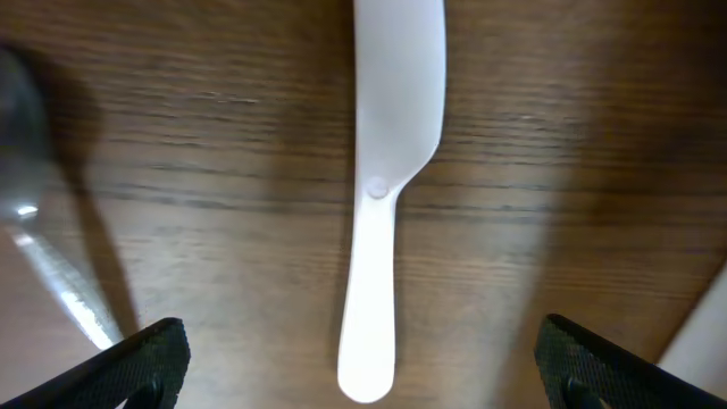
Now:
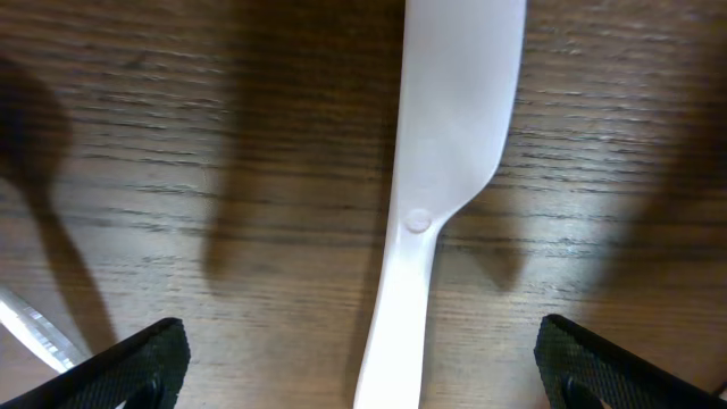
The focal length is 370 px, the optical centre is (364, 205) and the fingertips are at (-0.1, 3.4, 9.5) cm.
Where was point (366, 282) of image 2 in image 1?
[341, 247]
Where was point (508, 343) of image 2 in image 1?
[470, 305]
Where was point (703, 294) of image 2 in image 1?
[632, 256]
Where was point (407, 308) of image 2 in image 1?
[377, 271]
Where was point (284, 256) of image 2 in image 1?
[272, 224]
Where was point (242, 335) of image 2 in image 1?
[239, 298]
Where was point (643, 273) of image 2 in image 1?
[577, 237]
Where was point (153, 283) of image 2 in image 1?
[165, 250]
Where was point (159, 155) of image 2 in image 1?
[170, 138]
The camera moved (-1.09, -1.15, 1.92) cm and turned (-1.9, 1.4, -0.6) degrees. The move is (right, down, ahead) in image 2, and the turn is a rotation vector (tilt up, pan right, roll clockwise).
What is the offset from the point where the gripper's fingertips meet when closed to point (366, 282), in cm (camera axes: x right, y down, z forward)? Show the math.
Match in image 1: (341, 247)
Lens distortion: small
With the camera's turn undone = (341, 247) rotated by (1.9, -1.4, 0.6) degrees = (332, 234)
Disparity in y = 234 − 282 = -48 px
Pixels from centre = 234 − 205 = 29 px
Depth = (focal length × move down − pixels from centre × move ahead) / disparity = (370 × (-1.15) − 29 × 1.92) / (-48) = (-425.5 − 55.68) / (-48) = -481.18 / (-48) = 10.0 cm
Right of the camera = (x − centre x) × depth / focal length = (366 − 364) × 10.0 / 370 = 0.1 cm
Down from the camera = (y − centre y) × depth / focal length = (282 − 205) × 10.0 / 370 = 2.1 cm
Offset = (right, down, depth) − fingertips = (0.1, 2.1, 10.0) − (-0.1, 3.4, 9.5) = (0.2, -1.3, 0.5) cm
Between the fingers? maybe
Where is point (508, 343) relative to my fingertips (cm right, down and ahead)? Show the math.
Match in image 1: (470, 305)
Lens distortion: small
With the camera's turn undone = (470, 305) rotated by (1.9, -1.4, 0.6) degrees = (458, 292)
Disparity in y = 292 − 343 = -51 px
Pixels from centre = 292 − 205 = 87 px
Depth = (focal length × move down − pixels from centre × move ahead) / disparity = (370 × (-1.15) − 87 × 1.92) / (-51) = (-425.5 − 167.04) / (-51) = -592.54 / (-51) = 11.6 cm
Right of the camera = (x − centre x) × depth / focal length = (508 − 364) × 11.6 / 370 = 4.5 cm
Down from the camera = (y − centre y) × depth / focal length = (343 − 205) × 11.6 / 370 = 4.3 cm
Offset = (right, down, depth) − fingertips = (4.5, 4.3, 11.6) − (-0.1, 3.4, 9.5) = (4.6, 0.9, 2.1) cm
Between the fingers? maybe
